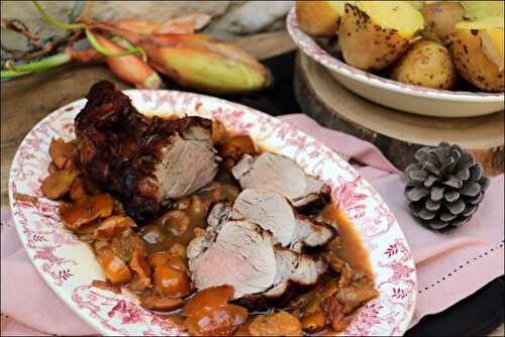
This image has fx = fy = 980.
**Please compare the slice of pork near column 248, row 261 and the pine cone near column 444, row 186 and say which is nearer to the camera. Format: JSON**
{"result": "slice of pork"}

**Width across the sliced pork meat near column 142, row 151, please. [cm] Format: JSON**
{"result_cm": 7.1}

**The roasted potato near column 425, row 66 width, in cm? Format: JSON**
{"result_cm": 5.4}

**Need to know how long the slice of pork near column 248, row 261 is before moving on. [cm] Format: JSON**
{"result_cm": 10.0}

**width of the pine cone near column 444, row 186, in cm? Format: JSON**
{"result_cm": 6.7}

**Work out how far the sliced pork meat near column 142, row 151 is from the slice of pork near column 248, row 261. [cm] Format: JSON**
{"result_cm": 13.7}

